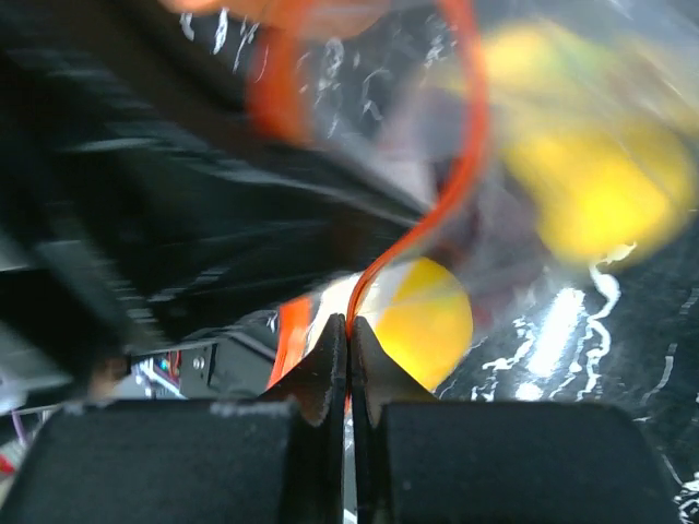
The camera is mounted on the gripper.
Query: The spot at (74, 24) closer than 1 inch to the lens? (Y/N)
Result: N
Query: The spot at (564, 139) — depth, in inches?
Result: approx. 12.1 inches
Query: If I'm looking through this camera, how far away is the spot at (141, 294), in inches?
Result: approx. 3.7 inches
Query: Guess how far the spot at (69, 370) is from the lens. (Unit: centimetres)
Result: approx. 9.1 centimetres
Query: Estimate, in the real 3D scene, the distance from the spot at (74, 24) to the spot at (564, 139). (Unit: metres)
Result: approx. 0.318 metres
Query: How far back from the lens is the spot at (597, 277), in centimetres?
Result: approx. 31.6 centimetres
